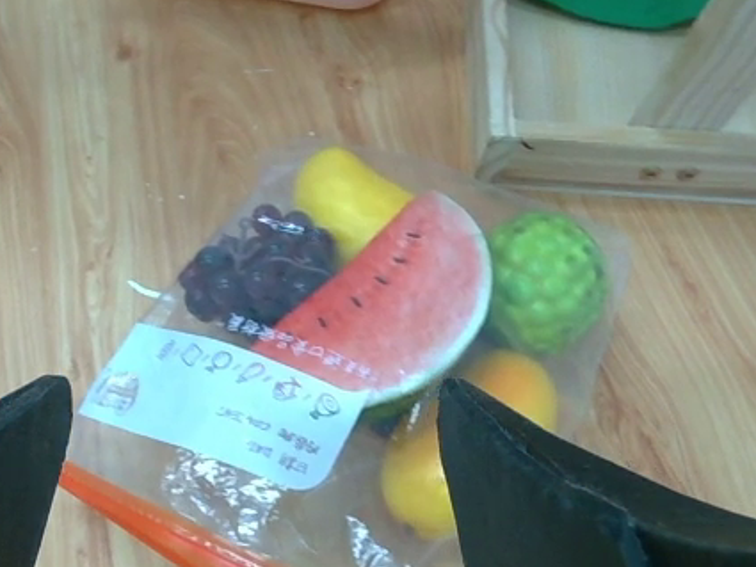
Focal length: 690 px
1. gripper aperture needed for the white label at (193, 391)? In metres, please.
Somewhere near 0.050 metres.
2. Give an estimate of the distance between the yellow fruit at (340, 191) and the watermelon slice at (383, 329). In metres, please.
Roughly 0.106 metres in a straight line.
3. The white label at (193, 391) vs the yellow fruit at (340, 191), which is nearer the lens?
Looks like the white label.
